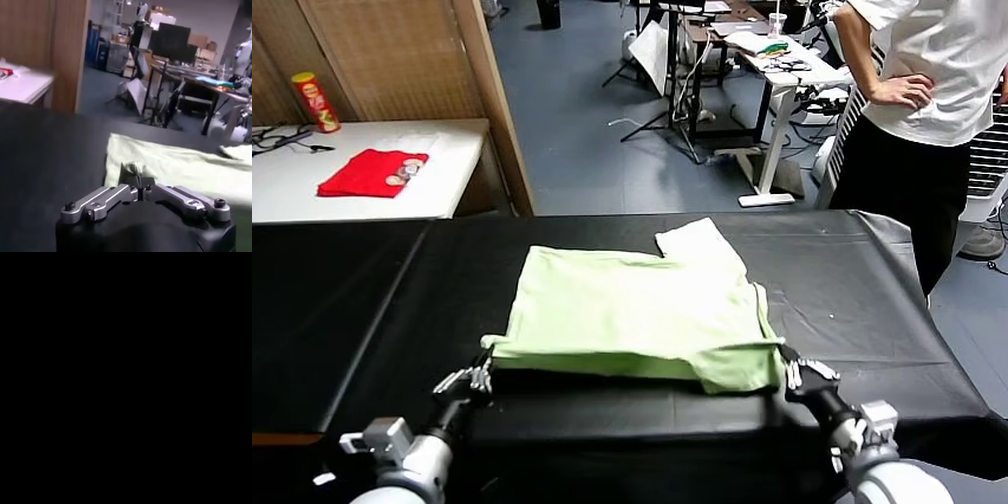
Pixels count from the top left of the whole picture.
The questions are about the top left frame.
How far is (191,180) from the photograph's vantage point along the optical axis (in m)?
0.448

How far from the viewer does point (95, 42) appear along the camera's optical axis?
7477 mm

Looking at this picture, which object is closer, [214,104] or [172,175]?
[172,175]

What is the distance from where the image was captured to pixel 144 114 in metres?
3.481

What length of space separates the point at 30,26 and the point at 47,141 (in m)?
1.095

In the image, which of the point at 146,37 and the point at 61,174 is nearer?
the point at 61,174

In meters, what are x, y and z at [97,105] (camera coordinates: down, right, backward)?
(-0.305, -0.438, -3.416)

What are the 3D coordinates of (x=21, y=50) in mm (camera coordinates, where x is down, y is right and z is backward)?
(-447, -624, -1348)

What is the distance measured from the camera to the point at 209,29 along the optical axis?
7018 mm

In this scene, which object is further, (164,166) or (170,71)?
(170,71)

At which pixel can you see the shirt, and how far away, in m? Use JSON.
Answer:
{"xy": [218, 171], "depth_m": 0.510}

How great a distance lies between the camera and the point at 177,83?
231.3 cm

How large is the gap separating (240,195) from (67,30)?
108.8cm

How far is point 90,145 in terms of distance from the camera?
1.667 ft

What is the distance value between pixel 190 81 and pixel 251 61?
111.0cm

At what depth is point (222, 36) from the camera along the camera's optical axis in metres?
7.017

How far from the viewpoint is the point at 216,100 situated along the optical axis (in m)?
2.505

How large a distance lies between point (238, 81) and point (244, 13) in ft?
17.368
